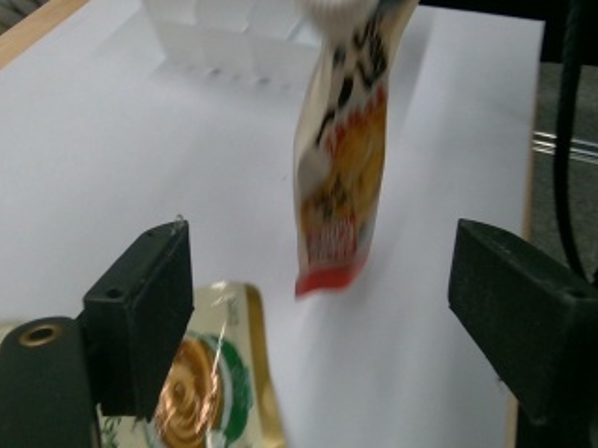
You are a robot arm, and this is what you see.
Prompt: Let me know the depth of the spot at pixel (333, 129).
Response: 5.6 inches

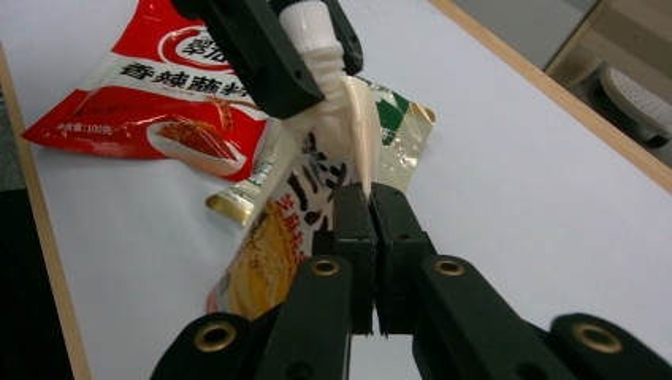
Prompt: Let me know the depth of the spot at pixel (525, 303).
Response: 9.6 inches

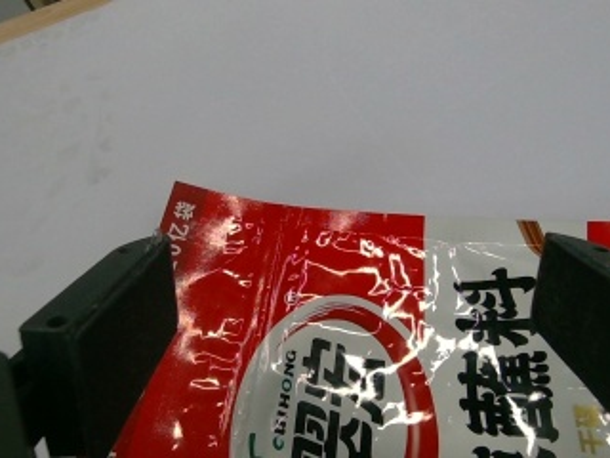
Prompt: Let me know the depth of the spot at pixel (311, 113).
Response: 8.8 inches

